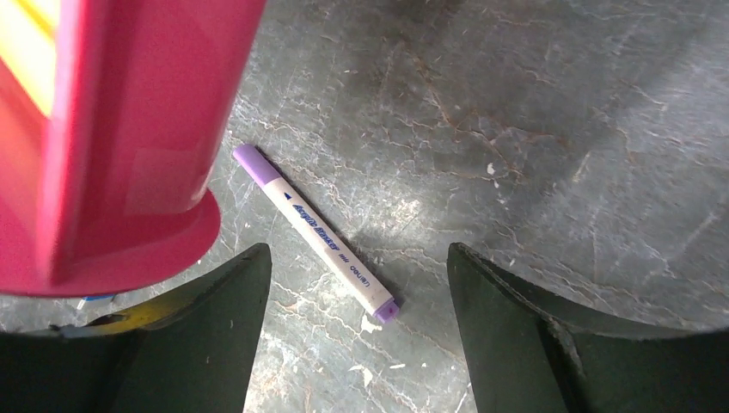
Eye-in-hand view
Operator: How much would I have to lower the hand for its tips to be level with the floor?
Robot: The drop is 0.030 metres.
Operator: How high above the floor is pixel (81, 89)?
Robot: It's 0.139 metres up.
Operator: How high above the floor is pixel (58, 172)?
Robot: It's 0.139 metres up.
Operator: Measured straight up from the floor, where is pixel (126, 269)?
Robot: It's 0.128 metres up.
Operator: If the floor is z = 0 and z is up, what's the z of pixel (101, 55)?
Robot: It's 0.139 metres up.
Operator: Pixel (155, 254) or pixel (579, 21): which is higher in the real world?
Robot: It's pixel (155, 254).
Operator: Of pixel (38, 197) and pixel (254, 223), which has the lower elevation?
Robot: It's pixel (254, 223).
